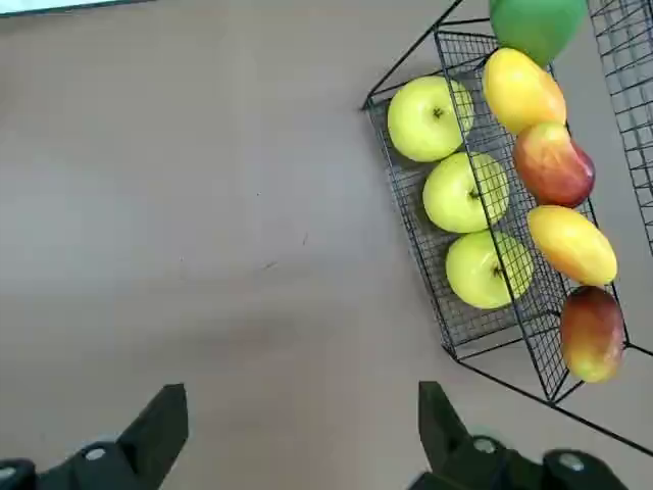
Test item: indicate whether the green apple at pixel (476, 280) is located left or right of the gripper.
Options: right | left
right

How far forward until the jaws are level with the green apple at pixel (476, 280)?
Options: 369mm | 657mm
369mm

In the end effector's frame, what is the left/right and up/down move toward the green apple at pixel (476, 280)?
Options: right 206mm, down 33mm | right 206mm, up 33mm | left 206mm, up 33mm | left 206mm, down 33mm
right 206mm, down 33mm

